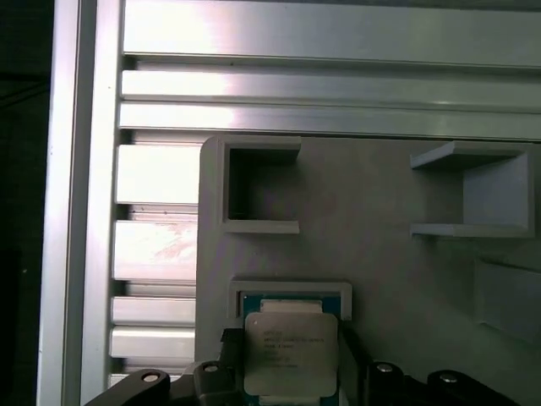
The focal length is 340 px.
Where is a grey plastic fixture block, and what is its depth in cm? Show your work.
Position in the image: (496, 171)
Endpoints: (472, 142), (472, 237)
Span in the image = 237 - 142 = 95 px
Physical span: about 3.8 cm
Distance from the camera = focal length * physical span / span in the image = 340 * 3.8 / 95 = 13.6 cm
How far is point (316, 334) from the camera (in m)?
0.15
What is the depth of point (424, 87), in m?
0.18
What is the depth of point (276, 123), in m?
0.18
